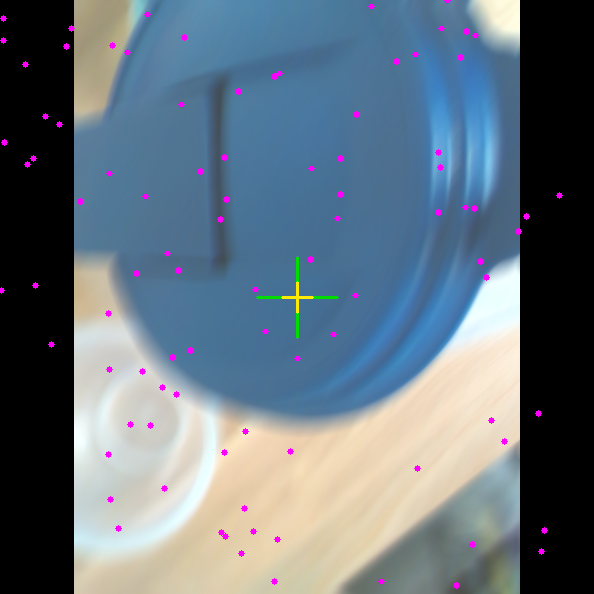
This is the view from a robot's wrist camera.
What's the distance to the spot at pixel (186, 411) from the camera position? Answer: about 0.471 metres
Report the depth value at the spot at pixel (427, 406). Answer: about 0.457 metres
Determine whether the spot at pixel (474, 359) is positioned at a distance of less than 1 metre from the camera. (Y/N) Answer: Y
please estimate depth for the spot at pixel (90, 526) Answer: about 0.440 metres
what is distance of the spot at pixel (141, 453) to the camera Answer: about 0.478 metres
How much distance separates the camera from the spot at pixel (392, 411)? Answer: about 0.459 metres
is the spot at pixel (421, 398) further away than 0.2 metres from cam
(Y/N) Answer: Y
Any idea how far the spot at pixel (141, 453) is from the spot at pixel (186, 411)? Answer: about 0.054 metres
